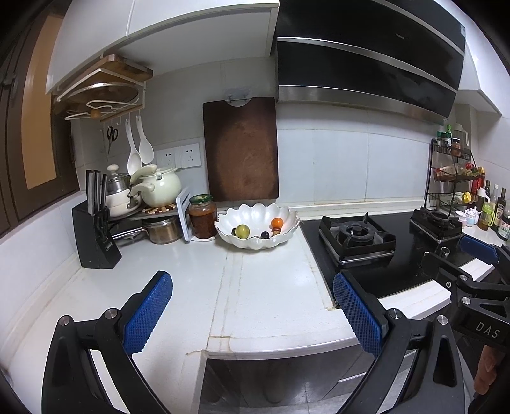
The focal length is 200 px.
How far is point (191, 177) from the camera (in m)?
0.76
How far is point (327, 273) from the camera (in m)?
0.46
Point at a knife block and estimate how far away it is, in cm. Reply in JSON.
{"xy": [98, 250], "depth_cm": 48.4}
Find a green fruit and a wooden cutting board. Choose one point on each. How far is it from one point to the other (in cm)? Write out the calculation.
Green fruit: at (241, 230), depth ≈ 63.4 cm
Wooden cutting board: at (241, 146), depth ≈ 68.0 cm
Offset in the image plane ≈ 30.2 cm
Depth offset = 68.0 − 63.4 = 4.6 cm
Total distance = √(offset in the image plane² + depth offset²) = √(30.2² + 4.6²) = 30.5 cm
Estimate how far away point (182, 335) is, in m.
0.32
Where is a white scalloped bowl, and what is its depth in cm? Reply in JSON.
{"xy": [257, 217], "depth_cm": 76.8}
